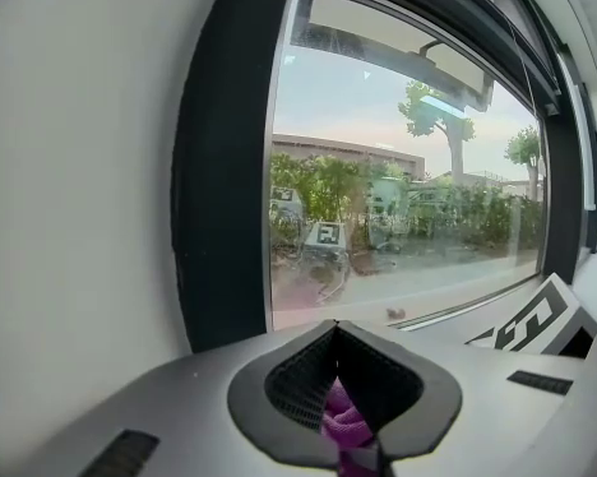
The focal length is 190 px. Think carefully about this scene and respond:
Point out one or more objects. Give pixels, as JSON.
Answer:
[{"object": "cloth", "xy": [342, 418]}]

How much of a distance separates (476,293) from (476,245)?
11.2 centimetres

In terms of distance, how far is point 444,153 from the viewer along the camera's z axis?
260mm

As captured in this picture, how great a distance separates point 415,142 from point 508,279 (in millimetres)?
464

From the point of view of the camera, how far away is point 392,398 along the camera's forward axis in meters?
0.063

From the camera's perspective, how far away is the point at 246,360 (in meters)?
0.074

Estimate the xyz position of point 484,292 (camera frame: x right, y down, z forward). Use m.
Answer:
(0.415, 0.133, 0.311)

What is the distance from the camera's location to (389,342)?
0.253ft

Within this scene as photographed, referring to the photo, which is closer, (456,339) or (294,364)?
(294,364)

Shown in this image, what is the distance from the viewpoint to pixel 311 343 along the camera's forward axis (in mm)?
87

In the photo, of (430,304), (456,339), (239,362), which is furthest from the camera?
(430,304)

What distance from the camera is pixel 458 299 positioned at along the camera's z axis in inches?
11.89

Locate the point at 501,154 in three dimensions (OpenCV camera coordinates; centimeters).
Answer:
(46.5, -19.5, 27.4)

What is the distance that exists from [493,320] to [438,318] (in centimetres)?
11.1

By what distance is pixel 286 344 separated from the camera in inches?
3.31

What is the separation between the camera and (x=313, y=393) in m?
0.082

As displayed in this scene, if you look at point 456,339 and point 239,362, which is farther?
point 456,339
